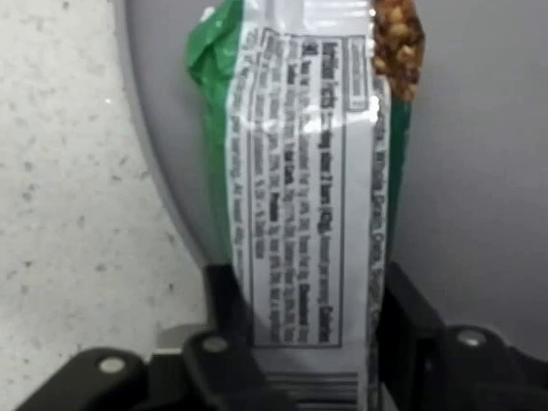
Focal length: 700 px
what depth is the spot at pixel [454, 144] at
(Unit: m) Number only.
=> 0.19
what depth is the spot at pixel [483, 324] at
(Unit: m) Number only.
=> 0.20
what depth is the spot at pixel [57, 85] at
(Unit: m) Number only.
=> 0.18
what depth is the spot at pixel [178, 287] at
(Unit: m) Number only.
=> 0.20
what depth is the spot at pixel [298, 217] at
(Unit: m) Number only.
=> 0.14
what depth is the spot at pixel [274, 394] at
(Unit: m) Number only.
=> 0.10
